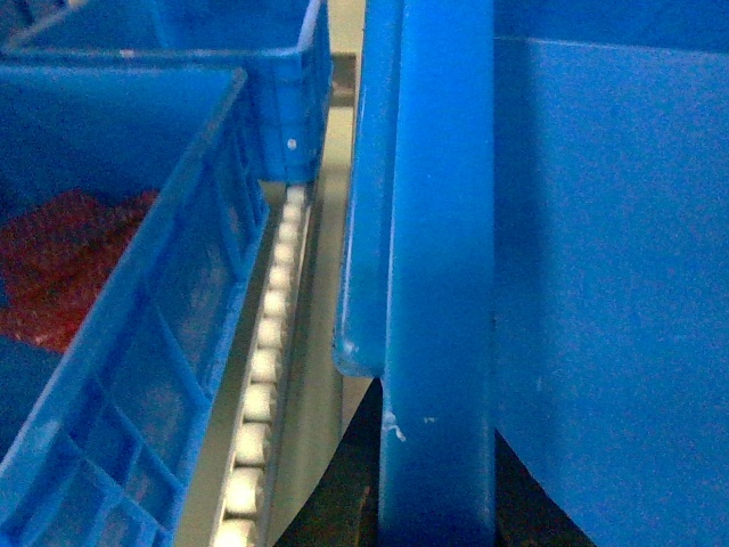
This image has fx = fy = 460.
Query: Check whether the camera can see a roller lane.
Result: yes
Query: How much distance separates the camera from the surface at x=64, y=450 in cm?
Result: Depth: 19.7 centimeters.
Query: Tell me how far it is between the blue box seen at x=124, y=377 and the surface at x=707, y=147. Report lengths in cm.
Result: Roughly 35.1 centimeters in a straight line.
